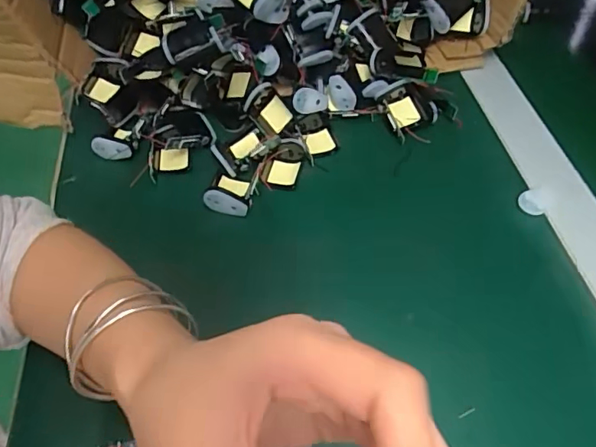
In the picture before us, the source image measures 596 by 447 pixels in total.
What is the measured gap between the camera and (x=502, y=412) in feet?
1.03

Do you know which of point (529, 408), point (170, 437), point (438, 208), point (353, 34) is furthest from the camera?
point (353, 34)

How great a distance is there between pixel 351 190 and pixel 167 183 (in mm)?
160

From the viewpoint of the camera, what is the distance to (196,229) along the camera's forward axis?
431 mm

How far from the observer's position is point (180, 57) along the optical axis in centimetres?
42.5

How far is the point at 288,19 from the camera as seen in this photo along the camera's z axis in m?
0.46

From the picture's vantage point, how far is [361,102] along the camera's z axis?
0.47 metres

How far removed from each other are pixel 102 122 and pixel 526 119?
15.50 inches

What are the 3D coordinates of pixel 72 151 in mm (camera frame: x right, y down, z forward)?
(-210, -67, 471)

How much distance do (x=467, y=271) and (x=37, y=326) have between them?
295 millimetres

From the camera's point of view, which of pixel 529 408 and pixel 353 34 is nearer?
pixel 529 408

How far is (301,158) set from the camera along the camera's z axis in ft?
1.43

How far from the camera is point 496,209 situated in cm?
41.4

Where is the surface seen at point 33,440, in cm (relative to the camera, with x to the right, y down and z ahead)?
(-16.2, 13.2, 31.1)

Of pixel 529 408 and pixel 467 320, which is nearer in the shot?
pixel 529 408

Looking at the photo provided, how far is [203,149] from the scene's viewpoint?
443 millimetres

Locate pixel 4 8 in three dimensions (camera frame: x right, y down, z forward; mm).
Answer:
(-217, -160, 375)

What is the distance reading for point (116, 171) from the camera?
44.4 centimetres

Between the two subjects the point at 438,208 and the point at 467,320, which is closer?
the point at 467,320

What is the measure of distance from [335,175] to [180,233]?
0.14 meters

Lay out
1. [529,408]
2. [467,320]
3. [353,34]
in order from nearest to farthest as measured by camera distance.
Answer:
[529,408] < [467,320] < [353,34]

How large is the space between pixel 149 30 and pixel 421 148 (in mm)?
280

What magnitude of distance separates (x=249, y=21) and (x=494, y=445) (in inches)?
15.55
